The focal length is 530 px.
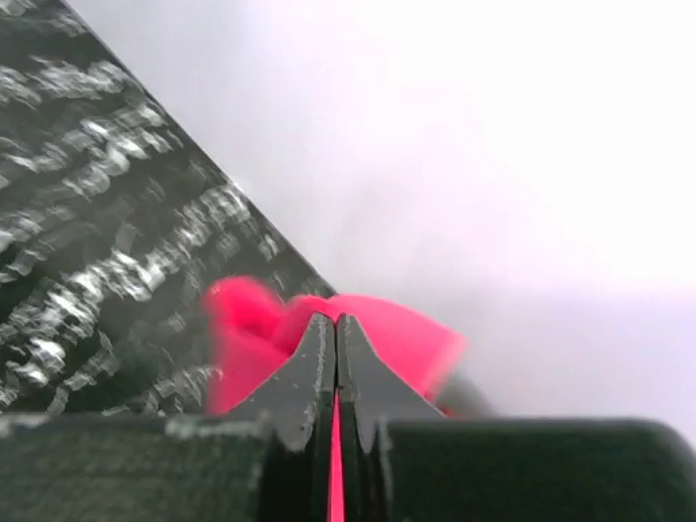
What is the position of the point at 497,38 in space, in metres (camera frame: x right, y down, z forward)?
(0.120, -0.179, 0.420)

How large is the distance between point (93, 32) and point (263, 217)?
35.0 centimetres

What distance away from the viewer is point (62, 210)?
603mm

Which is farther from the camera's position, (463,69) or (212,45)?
(212,45)

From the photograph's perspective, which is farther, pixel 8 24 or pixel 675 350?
pixel 8 24

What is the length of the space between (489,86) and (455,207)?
135 millimetres

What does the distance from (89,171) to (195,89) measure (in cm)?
16.8

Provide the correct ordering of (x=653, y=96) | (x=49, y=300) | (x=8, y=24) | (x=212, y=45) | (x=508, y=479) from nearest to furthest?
(x=508, y=479) < (x=653, y=96) < (x=49, y=300) < (x=212, y=45) < (x=8, y=24)

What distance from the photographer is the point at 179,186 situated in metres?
0.691

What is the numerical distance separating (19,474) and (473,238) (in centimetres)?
54.8

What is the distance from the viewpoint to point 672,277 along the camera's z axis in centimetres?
45.5

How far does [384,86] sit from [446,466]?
510mm

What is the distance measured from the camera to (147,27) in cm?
65.5

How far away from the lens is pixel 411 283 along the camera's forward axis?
65.4 cm

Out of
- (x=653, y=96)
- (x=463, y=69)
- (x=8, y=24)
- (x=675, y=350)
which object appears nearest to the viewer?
(x=653, y=96)

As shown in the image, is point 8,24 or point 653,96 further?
point 8,24

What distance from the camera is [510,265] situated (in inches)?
21.63

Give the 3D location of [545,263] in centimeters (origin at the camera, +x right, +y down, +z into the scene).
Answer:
(19.6, 0.2, 52.2)

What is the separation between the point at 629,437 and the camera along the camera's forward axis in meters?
0.034

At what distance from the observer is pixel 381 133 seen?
1.783 ft

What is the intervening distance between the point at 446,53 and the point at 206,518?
1.553 ft

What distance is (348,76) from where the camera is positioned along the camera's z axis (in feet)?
1.722

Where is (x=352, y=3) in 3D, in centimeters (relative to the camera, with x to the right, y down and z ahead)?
(0.4, -23.4, 47.4)
